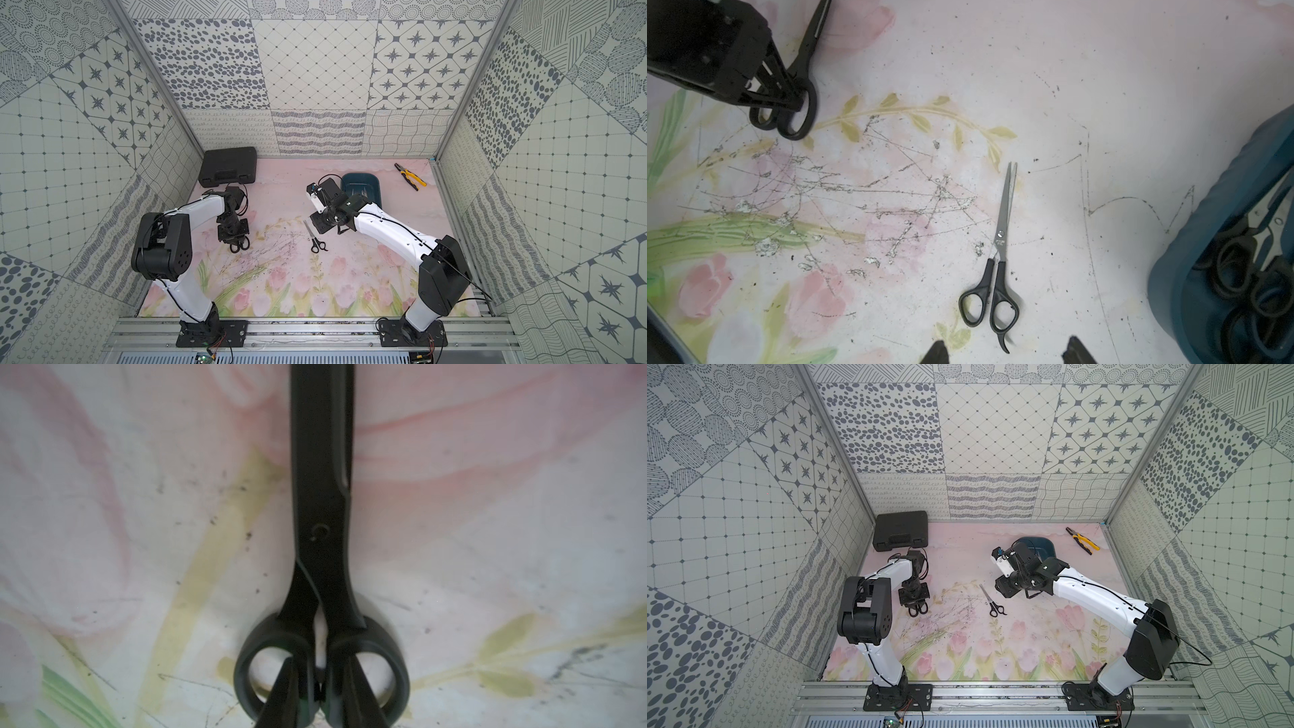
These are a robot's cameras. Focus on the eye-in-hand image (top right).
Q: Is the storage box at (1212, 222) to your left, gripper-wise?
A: no
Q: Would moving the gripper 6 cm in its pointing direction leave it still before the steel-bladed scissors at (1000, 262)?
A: yes
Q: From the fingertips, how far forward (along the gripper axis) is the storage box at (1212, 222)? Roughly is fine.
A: 4 in
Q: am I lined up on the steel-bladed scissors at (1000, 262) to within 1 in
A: no
